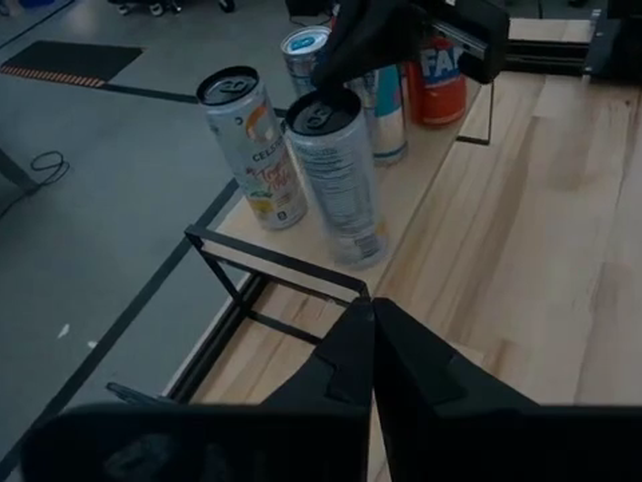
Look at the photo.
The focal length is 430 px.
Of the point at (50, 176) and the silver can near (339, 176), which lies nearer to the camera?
silver can near (339, 176)

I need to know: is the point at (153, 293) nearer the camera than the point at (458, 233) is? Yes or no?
no

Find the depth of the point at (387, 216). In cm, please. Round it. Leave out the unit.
43

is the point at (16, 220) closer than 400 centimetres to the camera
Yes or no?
yes

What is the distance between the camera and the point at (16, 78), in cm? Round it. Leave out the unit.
346

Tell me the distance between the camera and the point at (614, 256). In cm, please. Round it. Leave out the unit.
50

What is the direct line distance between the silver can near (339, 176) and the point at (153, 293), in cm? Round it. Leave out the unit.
160

